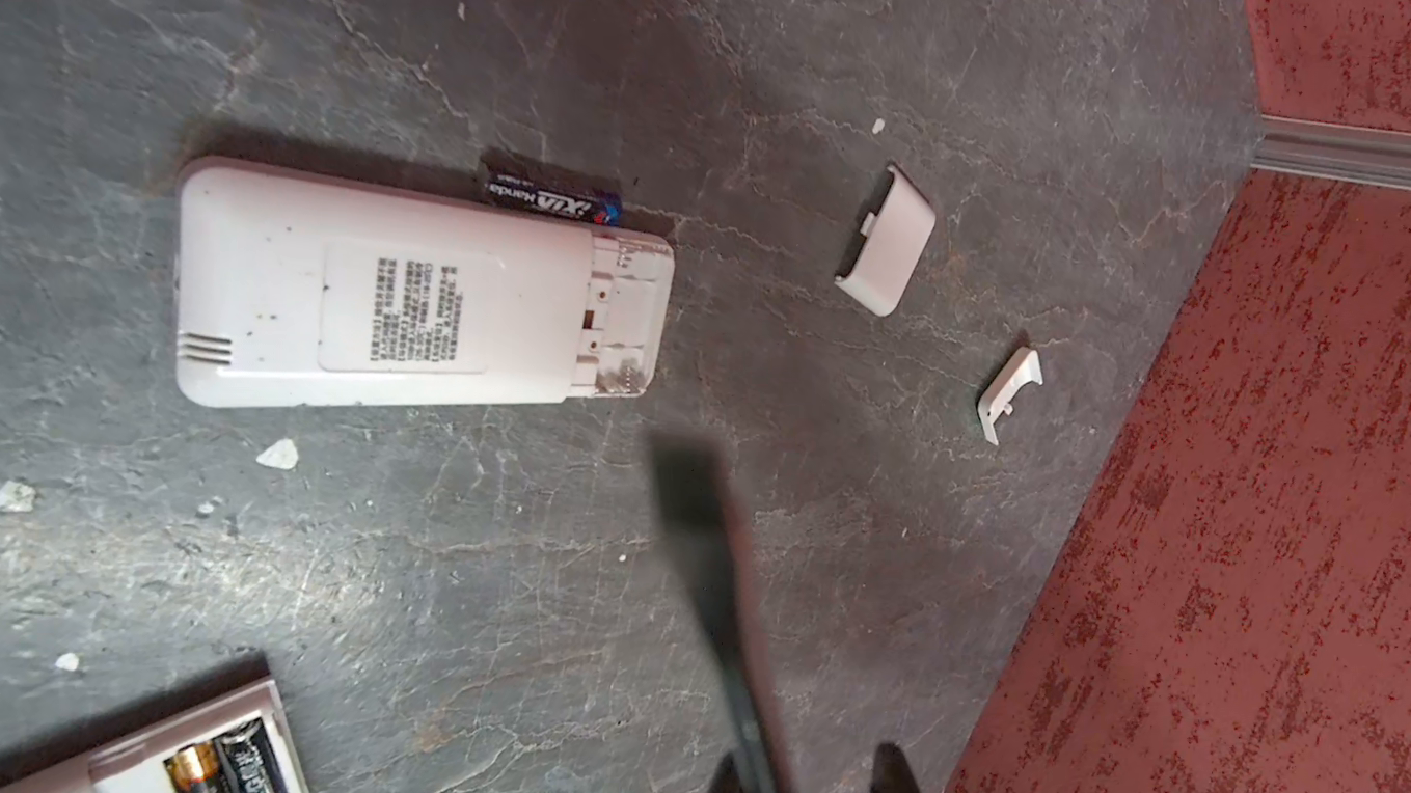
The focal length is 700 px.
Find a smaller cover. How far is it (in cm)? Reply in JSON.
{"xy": [1008, 380], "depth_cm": 44.5}
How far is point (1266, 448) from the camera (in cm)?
63.2
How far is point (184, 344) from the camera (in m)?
0.16
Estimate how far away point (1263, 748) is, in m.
0.57
